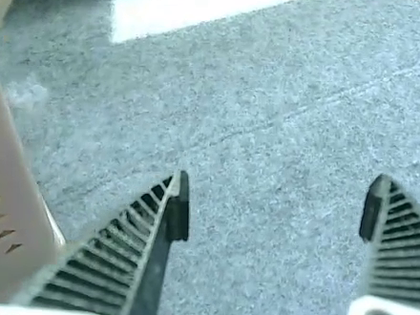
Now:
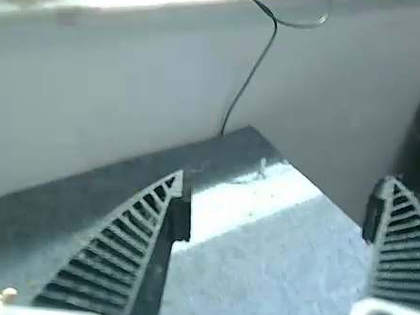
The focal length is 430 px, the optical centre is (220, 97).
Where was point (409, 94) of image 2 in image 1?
out of view
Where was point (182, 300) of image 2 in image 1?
[227, 64]
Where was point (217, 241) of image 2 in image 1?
[265, 13]
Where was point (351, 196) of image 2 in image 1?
hidden
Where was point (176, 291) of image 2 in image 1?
[219, 56]
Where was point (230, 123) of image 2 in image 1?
out of view
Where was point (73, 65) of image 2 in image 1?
out of view
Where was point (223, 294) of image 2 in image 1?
[275, 62]
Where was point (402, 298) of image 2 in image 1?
on the gripper
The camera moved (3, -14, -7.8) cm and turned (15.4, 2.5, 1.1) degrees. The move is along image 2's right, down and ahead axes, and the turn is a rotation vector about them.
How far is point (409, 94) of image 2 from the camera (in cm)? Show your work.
Same point in image 1: out of view, so can't triangulate
Depth by eye ≈ 101.7 cm
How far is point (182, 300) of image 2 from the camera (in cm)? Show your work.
Same point in image 1: (227, 64)
Lens distortion: small
With the camera's turn undone = (227, 64) rotated by (-15.4, -2.5, -1.1) degrees = (209, 181)
Disparity in y = 181 - 300 = -119 px
Pixels from centre = 181 - 97 = 84 px
Depth = (focal length · move down - pixels from centre · move ahead) / disparity = (430 · (-14) - 84 · (-7.8)) / (-119) = (-6020 - (-655.2)) / (-119) = -5364.8 / (-119) = 45.1 cm
